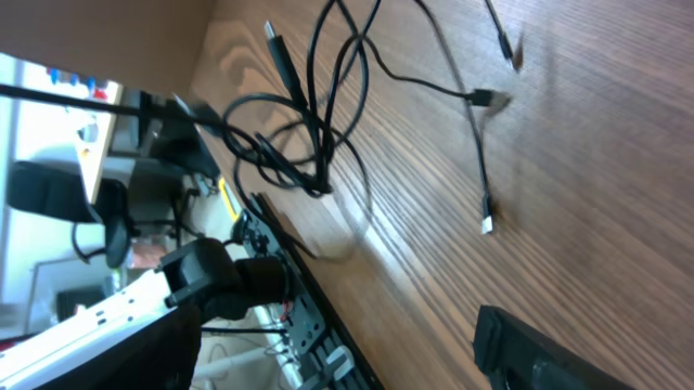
Question: What's the depth to the spot at pixel 464,89 (cm)? Format: JSON
Answer: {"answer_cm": 32.8}

Question: Where along the depth axis is the spot at pixel 483,69, counting from the camera (cm)? Format: JSON
Answer: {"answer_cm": 31.6}

Question: What's the distance from my viewpoint to the spot at pixel 454,60 (cm)? Format: JSON
Answer: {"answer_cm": 33.5}

